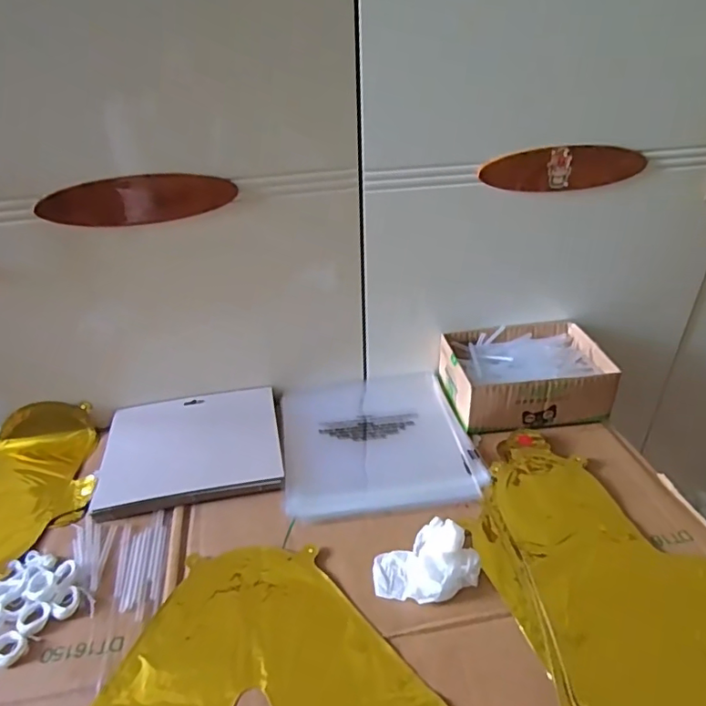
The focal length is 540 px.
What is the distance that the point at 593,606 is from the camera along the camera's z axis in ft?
1.476

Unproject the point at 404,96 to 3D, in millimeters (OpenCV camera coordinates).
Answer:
(65, -329, 696)

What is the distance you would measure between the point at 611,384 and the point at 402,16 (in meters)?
0.503

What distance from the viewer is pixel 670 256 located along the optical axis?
2.315ft

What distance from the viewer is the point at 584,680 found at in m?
0.415

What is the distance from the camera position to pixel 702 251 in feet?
2.323

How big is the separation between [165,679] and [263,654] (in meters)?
0.076

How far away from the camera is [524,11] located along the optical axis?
0.645 m

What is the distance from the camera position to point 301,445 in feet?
2.057

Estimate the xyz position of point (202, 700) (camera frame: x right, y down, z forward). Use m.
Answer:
(-0.114, 0.263, 0.412)

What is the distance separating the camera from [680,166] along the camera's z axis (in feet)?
2.126

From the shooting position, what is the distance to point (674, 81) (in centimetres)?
62.6

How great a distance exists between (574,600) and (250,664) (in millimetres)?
272

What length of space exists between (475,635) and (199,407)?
412mm

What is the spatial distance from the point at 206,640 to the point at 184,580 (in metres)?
0.066

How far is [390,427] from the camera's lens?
660 millimetres

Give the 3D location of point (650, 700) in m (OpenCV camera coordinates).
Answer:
(0.220, 0.256, 0.400)

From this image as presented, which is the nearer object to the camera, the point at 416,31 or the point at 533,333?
the point at 416,31

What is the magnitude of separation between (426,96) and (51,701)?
2.417 feet

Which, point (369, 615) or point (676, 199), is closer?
point (369, 615)

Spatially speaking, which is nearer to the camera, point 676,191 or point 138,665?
point 138,665

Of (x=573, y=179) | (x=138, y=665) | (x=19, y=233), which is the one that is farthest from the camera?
(x=573, y=179)

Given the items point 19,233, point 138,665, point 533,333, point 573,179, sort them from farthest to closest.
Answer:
point 533,333 → point 573,179 → point 19,233 → point 138,665
